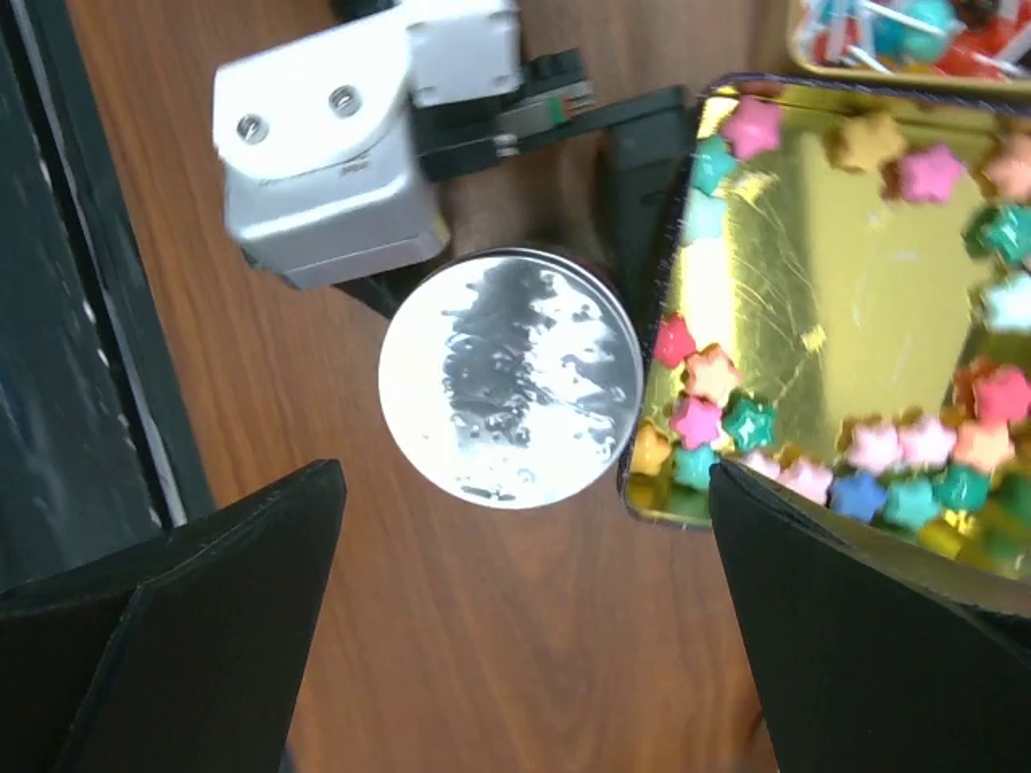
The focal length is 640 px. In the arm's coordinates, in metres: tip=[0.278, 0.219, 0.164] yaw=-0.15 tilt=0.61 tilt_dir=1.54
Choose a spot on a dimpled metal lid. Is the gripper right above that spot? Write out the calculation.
Dimpled metal lid: pixel (513, 371)
Going straight down, the gripper lands at: (539, 406)
Error right in the image ≈ -0.008 m
Error up in the image ≈ 0.011 m
Image right, in the arm's axes = (cos(yaw), sin(yaw)) = (cos(-0.15), sin(-0.15)) = (0.989, -0.149)
Image up, in the arm's axes = (-sin(yaw), cos(yaw)) = (0.149, 0.989)
Move = error right · image right + error up · image up = -0.008 · (0.989, -0.149) + 0.011 · (0.149, 0.989) = (-0.006, 0.012) m
Goal = tip + move = (0.278, 0.219) + (-0.006, 0.012) = (0.272, 0.231) m
Length of the move = √((-0.006)² + 0.012²) = 0.013 m
Lined up (within 0.02 m)? 0.013 < 0.02, so yes
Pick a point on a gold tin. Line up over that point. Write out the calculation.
Gold tin: pixel (835, 289)
Going straight down, the gripper lands at: (539, 406)
Error right in the image ≈ 0.122 m
Error up in the image ≈ 0.029 m
Image right, in the arm's axes = (cos(yaw), sin(yaw)) = (cos(-0.15), sin(-0.15)) = (0.989, -0.149)
Image up, in the arm's axes = (-sin(yaw), cos(yaw)) = (0.149, 0.989)
Move = error right · image right + error up · image up = 0.122 · (0.989, -0.149) + 0.029 · (0.149, 0.989) = (0.125, 0.011) m
Goal = tip + move = (0.278, 0.219) + (0.125, 0.011) = (0.403, 0.230) m
Length of the move = √(0.125² + 0.011²) = 0.125 m
Lined up to begin with (within 0.02 m)? 0.125 ≥ 0.02, so no
